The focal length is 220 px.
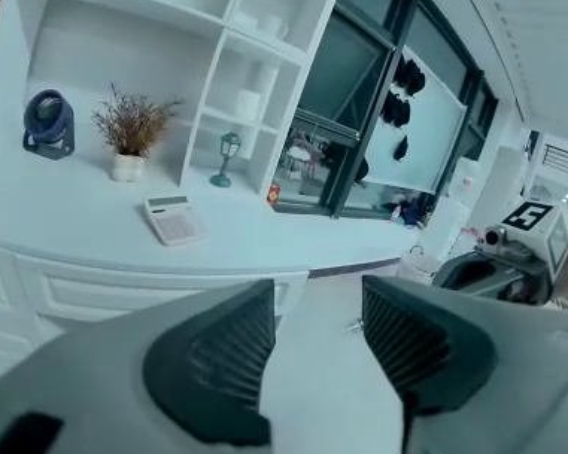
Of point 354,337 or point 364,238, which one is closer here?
point 354,337

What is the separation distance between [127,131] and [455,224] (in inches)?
107.23

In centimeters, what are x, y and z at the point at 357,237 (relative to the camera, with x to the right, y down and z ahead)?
(62.7, 10.5, 190.7)

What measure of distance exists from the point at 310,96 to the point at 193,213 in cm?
119.3

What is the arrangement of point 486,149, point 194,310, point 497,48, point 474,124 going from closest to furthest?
point 194,310, point 497,48, point 474,124, point 486,149

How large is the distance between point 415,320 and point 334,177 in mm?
1814

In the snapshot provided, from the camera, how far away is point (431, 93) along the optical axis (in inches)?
67.73

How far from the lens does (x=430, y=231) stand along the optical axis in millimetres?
2226

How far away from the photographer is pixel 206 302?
9.3 cm

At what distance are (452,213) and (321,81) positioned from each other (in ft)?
6.347

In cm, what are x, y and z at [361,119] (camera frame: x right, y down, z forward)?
(59.5, -81.4, 151.9)

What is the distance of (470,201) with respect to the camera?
2.075m

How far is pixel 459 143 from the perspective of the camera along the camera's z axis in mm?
2273

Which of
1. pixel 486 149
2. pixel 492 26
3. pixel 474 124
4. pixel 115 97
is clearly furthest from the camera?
pixel 486 149

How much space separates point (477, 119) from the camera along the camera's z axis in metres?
2.332

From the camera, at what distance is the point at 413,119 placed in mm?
1811

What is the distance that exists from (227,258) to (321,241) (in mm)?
1235

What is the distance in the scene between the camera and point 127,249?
1.296ft

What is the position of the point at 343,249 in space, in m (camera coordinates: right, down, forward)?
(0.456, 0.183, 1.728)

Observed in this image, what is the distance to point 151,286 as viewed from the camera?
1.336 feet

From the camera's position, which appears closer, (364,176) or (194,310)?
(194,310)

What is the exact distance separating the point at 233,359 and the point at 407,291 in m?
0.080

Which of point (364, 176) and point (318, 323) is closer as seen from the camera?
point (318, 323)
